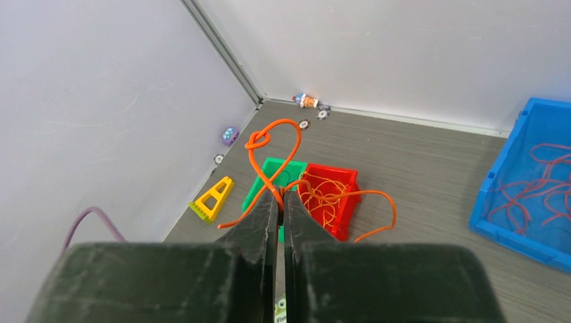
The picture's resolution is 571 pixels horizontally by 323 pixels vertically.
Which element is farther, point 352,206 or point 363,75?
point 363,75

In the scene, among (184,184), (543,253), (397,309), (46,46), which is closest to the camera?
(397,309)

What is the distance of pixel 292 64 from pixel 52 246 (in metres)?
0.762

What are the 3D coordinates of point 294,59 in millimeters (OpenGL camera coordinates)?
(20, 279, -787)

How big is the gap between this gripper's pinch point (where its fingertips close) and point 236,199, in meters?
0.686

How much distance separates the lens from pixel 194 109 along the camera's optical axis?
89.8 cm

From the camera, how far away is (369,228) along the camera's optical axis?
0.605 metres

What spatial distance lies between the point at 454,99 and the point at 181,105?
71.4 cm

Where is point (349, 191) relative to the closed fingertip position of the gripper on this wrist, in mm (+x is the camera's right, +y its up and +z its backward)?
(128, -42, -439)

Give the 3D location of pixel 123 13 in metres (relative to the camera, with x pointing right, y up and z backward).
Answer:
(-0.391, 0.357, -0.688)

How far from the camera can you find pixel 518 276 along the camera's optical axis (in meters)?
0.457

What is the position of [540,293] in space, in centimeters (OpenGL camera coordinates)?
(38.3, -19.8, -43.6)

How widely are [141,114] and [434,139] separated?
74.1 centimetres

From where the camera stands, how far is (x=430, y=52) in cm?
55.3

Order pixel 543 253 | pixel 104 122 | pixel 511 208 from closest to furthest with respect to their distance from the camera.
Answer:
pixel 543 253
pixel 511 208
pixel 104 122

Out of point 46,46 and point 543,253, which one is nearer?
point 543,253

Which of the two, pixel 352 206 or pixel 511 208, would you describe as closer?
pixel 511 208

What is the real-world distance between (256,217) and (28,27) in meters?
0.748

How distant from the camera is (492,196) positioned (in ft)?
1.599

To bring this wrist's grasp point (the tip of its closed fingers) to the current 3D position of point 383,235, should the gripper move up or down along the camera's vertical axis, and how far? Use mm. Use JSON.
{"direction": "down", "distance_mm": 130}

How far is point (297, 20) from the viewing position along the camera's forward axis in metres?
0.665

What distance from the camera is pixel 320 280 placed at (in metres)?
0.033

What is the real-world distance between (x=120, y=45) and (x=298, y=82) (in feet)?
1.540

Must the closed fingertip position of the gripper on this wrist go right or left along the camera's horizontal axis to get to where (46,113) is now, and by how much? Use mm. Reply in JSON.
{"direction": "left", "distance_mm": 521}

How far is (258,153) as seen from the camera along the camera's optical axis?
884 millimetres

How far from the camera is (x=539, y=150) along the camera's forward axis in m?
0.534

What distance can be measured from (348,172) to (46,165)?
2.208 feet
